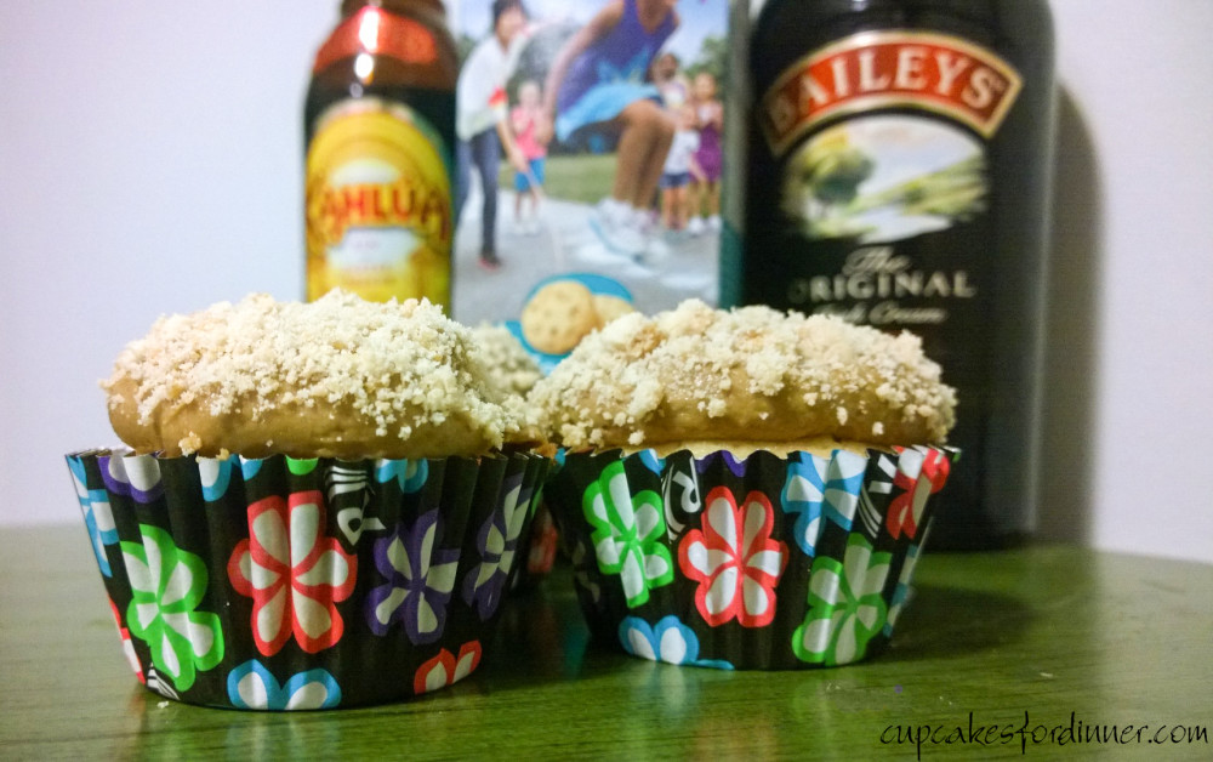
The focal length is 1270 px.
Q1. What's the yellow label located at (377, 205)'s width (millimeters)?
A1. Approximately 33mm.

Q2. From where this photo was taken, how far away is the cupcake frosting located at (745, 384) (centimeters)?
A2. 20cm or so.

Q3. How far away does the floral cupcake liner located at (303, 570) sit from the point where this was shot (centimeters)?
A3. It's 18cm away.

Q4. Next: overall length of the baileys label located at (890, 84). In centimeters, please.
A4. 6cm end to end.

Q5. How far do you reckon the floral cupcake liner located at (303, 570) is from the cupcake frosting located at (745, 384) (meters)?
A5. Roughly 0.07m in a straight line.

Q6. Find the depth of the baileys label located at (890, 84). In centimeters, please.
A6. Maybe 30cm.

